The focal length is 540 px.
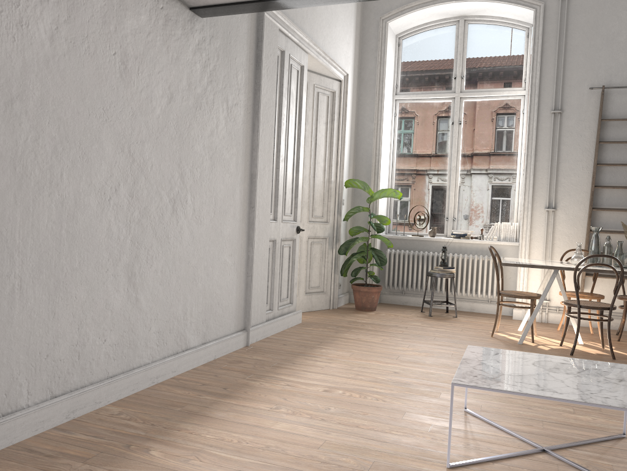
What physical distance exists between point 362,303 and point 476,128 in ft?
9.27

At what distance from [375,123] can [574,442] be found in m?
5.15

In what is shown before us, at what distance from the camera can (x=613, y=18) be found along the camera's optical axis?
6.23 metres

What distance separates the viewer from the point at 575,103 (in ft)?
21.0

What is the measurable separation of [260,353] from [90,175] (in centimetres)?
210

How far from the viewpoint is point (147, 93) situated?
3269 mm

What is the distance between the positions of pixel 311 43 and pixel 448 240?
10.2 feet

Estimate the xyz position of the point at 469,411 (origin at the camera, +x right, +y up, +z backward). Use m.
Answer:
(0.92, -1.01, -3.20)

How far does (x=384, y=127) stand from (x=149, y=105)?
4515 mm

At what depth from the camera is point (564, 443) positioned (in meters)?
2.78

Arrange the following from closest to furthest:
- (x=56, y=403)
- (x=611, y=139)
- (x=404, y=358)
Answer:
1. (x=56, y=403)
2. (x=404, y=358)
3. (x=611, y=139)

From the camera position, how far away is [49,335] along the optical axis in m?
2.69

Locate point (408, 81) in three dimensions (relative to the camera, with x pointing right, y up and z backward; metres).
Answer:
(1.32, 2.22, -7.60)

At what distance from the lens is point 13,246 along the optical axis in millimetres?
2462

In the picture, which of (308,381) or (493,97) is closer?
(308,381)

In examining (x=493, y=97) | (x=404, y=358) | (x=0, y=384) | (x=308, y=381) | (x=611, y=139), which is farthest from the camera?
(x=493, y=97)

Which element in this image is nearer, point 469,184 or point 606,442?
point 606,442

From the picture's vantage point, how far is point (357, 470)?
2.40 m

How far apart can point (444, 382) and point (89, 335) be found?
7.70ft

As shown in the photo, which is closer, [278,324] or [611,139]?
[278,324]

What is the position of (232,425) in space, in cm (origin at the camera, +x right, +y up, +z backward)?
(-42, -97, -285)

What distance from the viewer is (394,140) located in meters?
7.66

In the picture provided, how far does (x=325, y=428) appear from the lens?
9.37ft
